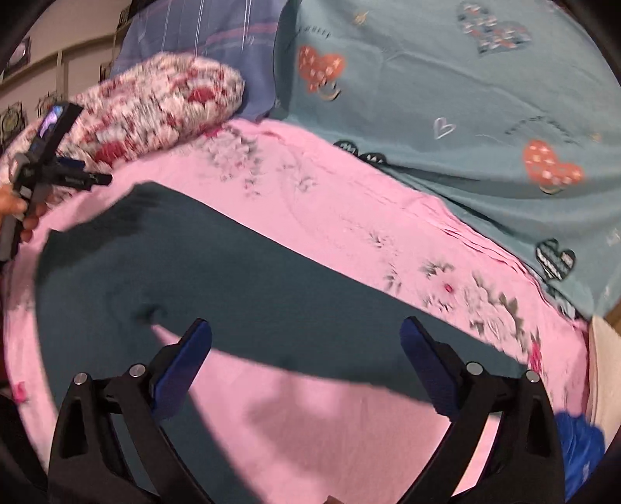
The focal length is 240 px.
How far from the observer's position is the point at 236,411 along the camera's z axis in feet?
0.574

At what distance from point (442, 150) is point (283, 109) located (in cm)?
46.4

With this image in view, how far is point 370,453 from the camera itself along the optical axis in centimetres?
16.1

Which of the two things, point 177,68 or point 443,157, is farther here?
point 177,68

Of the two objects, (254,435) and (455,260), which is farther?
(455,260)

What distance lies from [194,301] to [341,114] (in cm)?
54.1

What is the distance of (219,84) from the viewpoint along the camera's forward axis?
0.498 meters

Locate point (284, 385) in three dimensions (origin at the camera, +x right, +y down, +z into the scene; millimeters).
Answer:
(-23, 127, 203)

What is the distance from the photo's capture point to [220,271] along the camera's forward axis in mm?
278

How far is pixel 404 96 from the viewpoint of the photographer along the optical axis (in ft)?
1.344

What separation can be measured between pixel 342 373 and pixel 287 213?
0.837ft

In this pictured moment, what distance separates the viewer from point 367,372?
222mm

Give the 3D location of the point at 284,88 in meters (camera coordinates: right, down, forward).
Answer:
(-0.066, -0.474, 0.568)

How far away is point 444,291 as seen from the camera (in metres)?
0.320

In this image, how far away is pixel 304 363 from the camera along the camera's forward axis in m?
0.221

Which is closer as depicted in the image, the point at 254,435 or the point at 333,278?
the point at 254,435

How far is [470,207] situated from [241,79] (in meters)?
0.689

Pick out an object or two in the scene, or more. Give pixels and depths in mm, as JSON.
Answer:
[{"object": "teal heart-print cloth", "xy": [466, 97], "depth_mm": 332}, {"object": "pink bed sheet", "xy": [349, 217], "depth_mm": 398}]
